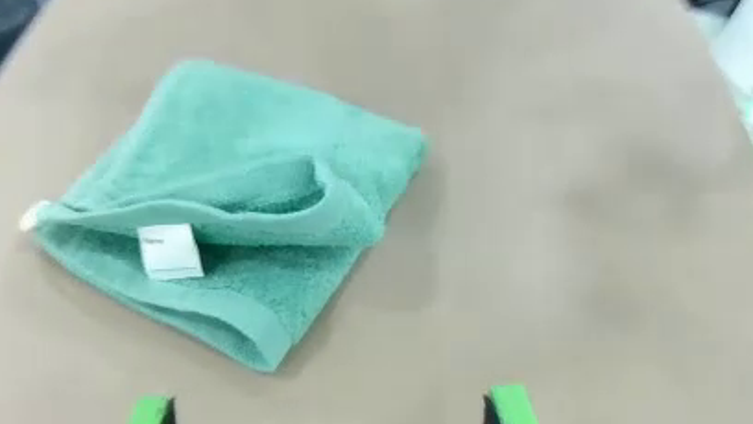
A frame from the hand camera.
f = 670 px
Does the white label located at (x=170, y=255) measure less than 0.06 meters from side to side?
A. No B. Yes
B
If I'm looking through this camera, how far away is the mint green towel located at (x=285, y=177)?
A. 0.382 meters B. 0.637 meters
A
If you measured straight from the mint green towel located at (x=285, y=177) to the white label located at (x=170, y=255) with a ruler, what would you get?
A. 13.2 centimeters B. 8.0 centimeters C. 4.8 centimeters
B
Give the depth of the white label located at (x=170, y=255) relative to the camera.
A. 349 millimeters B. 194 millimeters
A
